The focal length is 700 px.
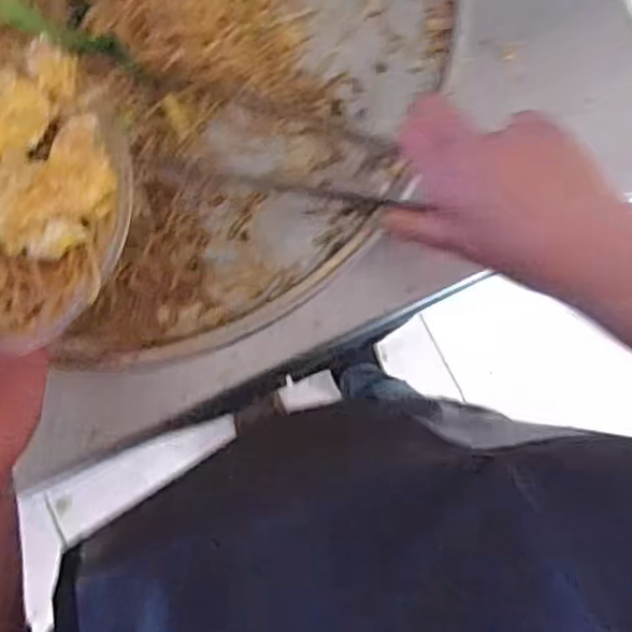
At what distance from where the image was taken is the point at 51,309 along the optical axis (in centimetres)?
31.1

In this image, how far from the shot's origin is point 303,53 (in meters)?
0.505

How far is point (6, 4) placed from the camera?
458 millimetres

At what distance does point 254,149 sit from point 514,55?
22.2 cm

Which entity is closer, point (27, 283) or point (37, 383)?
point (27, 283)

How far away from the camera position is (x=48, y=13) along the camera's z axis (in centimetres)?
47.5

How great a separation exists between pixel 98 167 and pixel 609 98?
0.430 m

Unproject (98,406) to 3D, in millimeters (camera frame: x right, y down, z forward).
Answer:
(-233, 94, 736)

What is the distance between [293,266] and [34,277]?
9.47 inches

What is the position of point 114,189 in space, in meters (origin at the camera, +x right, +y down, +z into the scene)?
(-0.094, -0.059, 0.309)

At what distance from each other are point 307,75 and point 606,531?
0.378m

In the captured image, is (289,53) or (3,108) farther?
(289,53)

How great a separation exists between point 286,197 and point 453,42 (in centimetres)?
16.4

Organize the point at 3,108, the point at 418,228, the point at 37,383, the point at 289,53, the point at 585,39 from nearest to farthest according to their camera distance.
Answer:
the point at 3,108, the point at 37,383, the point at 418,228, the point at 289,53, the point at 585,39

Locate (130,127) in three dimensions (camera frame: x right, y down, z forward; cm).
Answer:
(-13.7, -14.0, 48.6)

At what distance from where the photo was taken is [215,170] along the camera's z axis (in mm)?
507

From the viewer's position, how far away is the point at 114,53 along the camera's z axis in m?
0.467

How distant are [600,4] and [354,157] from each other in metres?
0.230

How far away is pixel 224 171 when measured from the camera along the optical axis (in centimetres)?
50.8

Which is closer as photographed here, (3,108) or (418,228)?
(3,108)

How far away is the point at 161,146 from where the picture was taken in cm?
50.0

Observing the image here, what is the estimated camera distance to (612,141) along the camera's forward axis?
1.869 feet

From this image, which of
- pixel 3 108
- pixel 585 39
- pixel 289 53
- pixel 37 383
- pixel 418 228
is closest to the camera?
pixel 3 108
